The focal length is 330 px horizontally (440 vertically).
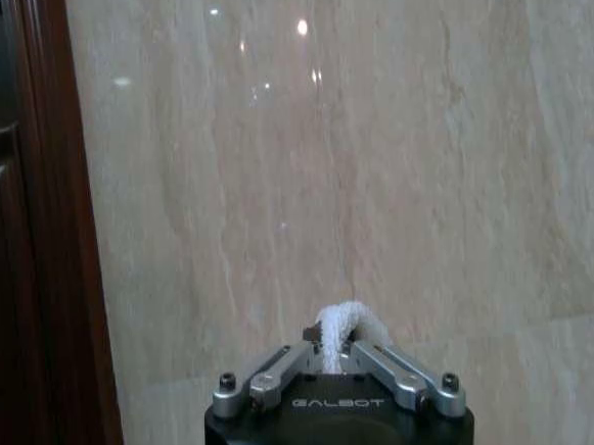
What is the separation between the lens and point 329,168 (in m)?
0.29

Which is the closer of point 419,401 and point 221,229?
point 419,401

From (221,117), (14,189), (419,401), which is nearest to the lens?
(419,401)

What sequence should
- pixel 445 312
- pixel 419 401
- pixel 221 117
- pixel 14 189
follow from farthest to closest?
pixel 14 189 → pixel 221 117 → pixel 445 312 → pixel 419 401

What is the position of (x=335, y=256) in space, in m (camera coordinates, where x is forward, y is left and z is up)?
(0.291, -0.035, -0.023)

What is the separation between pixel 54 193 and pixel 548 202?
1.452ft

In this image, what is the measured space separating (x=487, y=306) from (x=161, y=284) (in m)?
0.29

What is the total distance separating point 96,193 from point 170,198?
7.9 cm

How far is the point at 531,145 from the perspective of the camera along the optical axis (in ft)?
0.88

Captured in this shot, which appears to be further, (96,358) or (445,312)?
(96,358)

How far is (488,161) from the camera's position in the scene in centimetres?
27.3

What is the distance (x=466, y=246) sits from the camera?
0.902 ft

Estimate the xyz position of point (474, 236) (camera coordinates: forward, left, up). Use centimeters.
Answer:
(27.4, -15.1, -0.9)

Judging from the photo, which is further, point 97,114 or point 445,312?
point 97,114

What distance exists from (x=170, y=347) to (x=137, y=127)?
16.1 centimetres

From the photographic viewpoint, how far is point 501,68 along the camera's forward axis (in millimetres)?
271

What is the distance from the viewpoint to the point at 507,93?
27.0cm

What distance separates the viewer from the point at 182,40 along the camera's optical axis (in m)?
0.32

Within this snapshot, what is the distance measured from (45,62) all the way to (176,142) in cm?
14.1

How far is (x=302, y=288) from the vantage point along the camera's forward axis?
295 millimetres

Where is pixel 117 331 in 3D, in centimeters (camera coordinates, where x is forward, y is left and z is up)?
(32.7, 17.5, -8.0)

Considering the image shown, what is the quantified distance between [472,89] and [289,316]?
216 mm

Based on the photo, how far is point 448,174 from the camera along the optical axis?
10.92 inches
